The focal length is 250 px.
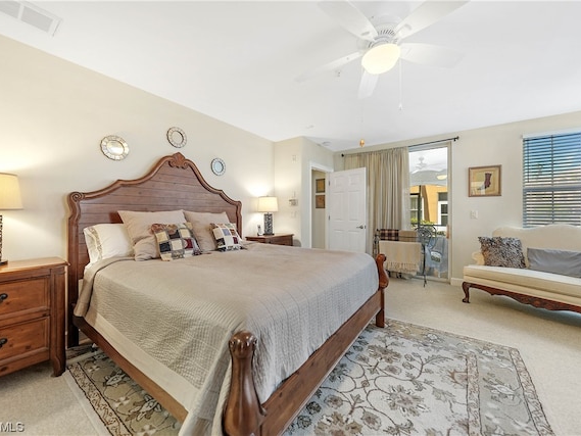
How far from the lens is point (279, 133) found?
421 cm

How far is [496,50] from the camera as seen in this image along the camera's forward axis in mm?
2148

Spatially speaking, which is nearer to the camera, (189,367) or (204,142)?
(189,367)

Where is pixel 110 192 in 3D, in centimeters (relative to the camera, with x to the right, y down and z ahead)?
(-181, -26, 244)

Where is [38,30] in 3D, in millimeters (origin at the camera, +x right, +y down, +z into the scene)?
(-1927, -1433, 1836)

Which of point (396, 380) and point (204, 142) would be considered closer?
point (396, 380)

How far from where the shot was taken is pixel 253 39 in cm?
195

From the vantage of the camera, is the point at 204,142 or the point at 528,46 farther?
the point at 204,142

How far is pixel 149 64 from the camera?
2.27 metres

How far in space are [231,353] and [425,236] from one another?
168 inches

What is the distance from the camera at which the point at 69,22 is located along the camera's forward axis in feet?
5.84

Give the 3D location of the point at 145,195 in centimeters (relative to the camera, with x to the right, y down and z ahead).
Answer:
(-161, -25, 271)

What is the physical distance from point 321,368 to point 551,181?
4212 mm

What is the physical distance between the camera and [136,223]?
7.50ft

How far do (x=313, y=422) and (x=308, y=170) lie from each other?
12.3 feet

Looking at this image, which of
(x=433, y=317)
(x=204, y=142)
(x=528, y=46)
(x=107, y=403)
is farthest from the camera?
(x=204, y=142)

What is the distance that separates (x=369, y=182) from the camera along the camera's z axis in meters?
4.94

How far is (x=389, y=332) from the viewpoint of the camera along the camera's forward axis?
2.49 metres

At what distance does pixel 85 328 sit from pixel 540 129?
5.80 meters

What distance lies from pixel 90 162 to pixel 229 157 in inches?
70.1

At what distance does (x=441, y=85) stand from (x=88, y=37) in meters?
3.29

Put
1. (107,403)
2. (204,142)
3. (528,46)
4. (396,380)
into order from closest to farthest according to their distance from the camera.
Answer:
(107,403) → (396,380) → (528,46) → (204,142)

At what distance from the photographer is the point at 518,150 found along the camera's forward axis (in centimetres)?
374
